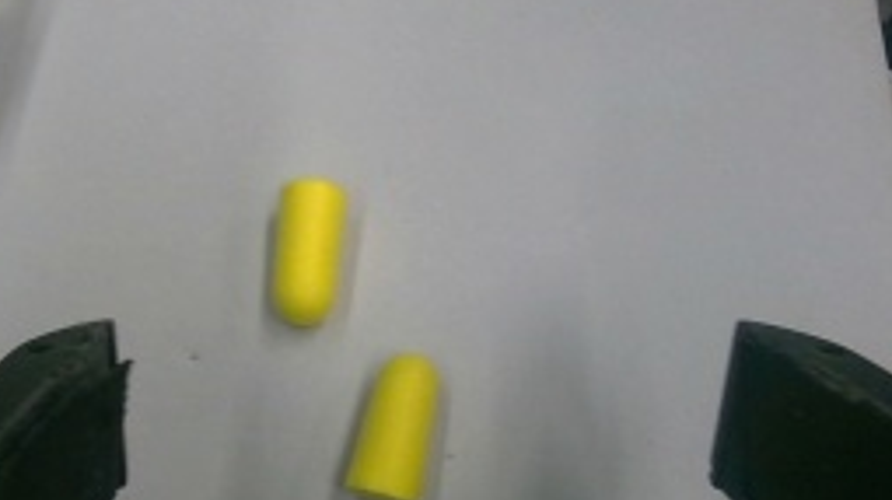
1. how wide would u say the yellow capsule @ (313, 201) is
0.4 inches
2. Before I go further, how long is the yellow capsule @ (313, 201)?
1.0 inches
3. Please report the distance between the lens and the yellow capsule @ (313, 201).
5.2 inches
